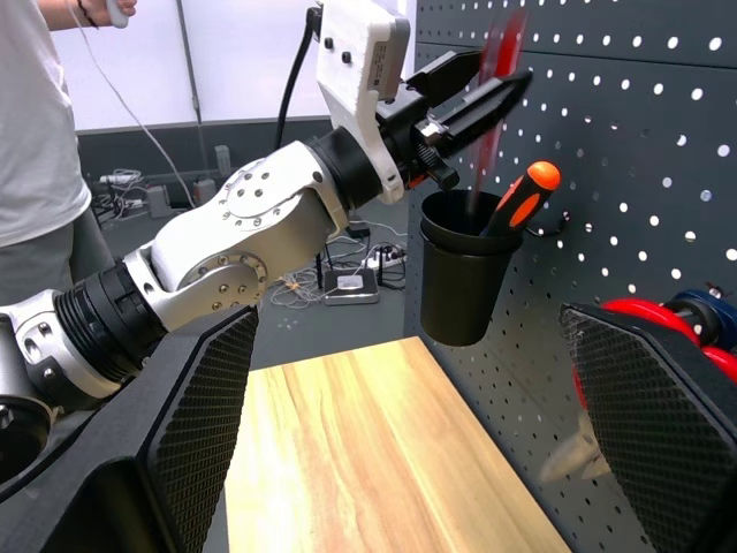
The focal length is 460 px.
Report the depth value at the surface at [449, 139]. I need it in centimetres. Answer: ~25.9 centimetres
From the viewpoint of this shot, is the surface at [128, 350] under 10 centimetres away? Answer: no
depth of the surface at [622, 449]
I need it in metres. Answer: ~0.082 metres
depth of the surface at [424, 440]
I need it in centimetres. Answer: ~50.5 centimetres
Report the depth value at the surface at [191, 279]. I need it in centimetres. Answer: ~22.7 centimetres
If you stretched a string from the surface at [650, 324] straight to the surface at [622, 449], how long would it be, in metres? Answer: ~0.023 metres
